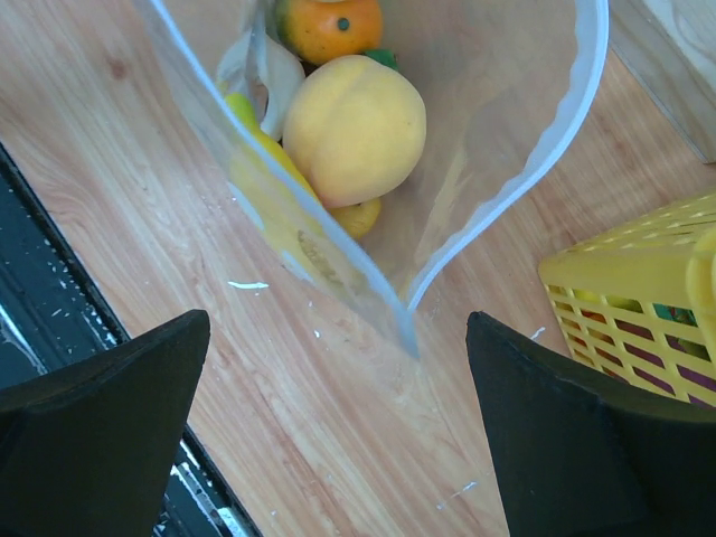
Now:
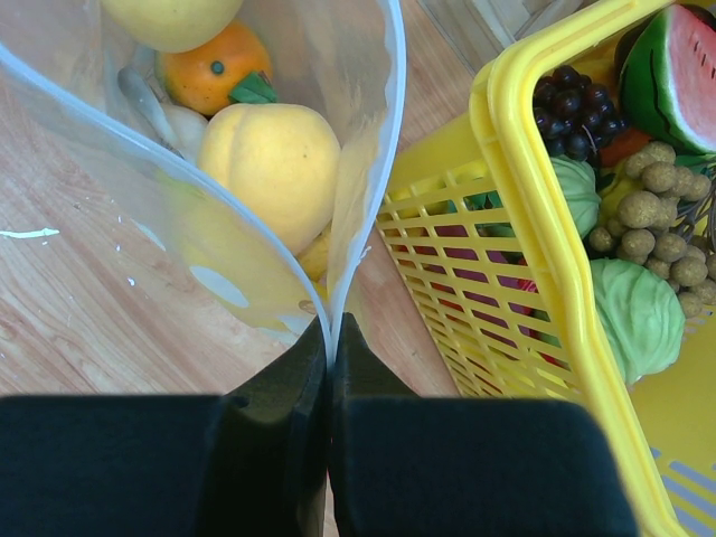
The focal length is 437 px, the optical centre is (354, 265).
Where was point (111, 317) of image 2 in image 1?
[297, 361]
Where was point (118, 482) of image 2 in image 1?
on the gripper
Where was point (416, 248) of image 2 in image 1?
[597, 349]
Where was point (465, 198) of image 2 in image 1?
[667, 335]
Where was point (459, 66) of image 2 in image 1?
[675, 139]
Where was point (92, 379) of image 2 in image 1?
[277, 411]
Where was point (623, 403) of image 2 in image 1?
out of view
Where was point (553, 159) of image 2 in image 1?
out of view
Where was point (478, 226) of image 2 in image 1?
[679, 363]
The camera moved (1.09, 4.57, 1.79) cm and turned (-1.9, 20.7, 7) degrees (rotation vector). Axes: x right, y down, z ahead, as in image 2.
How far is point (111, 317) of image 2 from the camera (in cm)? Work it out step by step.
Same point in image 1: (297, 361)
Lens distortion: small
Corrected for the turn = (297, 361) rotated by (1.9, -20.7, -7) degrees = (135, 373)
Disparity in y = 373 - 317 = 56 px
Pixels from centre = 373 - 265 = 108 px
Depth = (focal length * move down - pixels from centre * move ahead) / disparity = (437 * 4.57 - 108 * 1.79) / 56 = (1997.09 - 193.32) / 56 = 1803.77 / 56 = 32.2 cm
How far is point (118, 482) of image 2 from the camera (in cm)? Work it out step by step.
Same point in image 1: it moves with the camera, so can't triangulate
Depth by eye ~ 3.0 cm
